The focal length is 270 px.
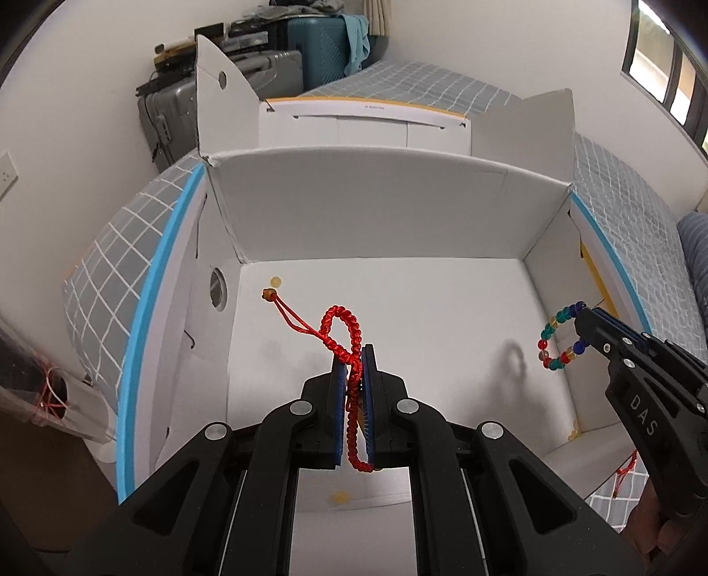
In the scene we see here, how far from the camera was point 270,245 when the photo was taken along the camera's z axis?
0.239 meters

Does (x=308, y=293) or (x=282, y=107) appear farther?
(x=282, y=107)

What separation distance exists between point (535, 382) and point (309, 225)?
0.256m

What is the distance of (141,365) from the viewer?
8.7 cm

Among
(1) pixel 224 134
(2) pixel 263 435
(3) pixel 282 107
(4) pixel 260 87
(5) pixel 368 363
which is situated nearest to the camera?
(2) pixel 263 435

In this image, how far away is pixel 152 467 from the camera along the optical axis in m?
0.076

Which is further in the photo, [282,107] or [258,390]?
[282,107]

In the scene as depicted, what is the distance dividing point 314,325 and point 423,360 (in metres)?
0.096

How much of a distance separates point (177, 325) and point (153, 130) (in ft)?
2.223

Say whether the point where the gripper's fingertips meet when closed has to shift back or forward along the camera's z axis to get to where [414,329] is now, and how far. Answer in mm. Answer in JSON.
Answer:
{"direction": "forward", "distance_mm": 101}

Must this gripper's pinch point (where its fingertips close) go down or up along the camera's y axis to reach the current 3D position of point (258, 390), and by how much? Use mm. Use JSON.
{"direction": "down", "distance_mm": 42}

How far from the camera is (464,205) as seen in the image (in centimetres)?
21.8

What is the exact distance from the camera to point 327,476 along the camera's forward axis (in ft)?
0.533

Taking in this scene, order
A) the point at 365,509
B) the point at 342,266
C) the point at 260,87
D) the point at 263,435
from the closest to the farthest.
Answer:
1. the point at 263,435
2. the point at 365,509
3. the point at 342,266
4. the point at 260,87

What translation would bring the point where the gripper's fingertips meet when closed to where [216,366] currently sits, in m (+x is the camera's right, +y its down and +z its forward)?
(-0.100, 0.020, 0.046)

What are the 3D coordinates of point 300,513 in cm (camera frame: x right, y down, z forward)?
(-3.8, 16.2, 14.7)

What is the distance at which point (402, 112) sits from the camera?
0.354 meters

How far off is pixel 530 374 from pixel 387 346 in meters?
0.146

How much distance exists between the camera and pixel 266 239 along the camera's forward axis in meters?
0.231

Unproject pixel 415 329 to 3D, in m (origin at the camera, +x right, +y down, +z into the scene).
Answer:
(0.055, 0.034, 0.231)

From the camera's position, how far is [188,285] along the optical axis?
141 millimetres

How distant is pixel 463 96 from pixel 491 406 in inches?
36.27

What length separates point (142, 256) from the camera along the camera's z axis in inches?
9.69

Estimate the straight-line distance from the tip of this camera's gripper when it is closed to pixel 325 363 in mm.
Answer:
84

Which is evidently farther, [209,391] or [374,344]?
[374,344]

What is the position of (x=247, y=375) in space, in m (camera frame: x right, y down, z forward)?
(-0.083, 0.067, 0.199)

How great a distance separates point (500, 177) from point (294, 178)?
0.168 m
